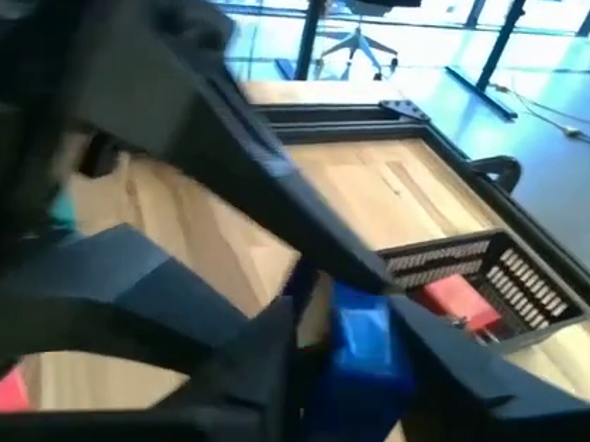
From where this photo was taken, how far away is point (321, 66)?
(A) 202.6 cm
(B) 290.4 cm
B
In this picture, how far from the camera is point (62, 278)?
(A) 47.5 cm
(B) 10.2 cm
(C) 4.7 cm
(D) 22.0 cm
B
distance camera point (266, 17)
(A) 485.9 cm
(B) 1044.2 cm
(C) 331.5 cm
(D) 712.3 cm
C
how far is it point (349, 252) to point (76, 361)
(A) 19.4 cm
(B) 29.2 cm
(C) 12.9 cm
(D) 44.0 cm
B
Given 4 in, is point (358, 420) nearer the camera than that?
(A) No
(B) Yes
B
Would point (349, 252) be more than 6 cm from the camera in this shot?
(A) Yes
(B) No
A
